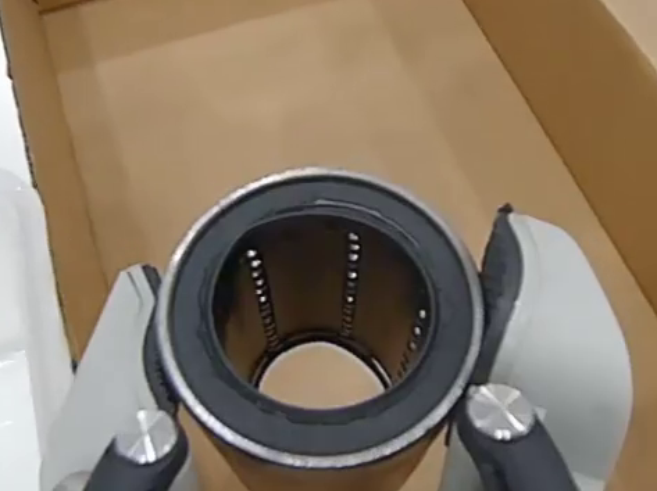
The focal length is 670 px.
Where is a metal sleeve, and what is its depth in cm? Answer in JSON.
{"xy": [314, 466], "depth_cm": 9.5}
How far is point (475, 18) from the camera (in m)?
0.328
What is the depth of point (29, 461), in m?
0.238
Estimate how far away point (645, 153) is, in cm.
24.7
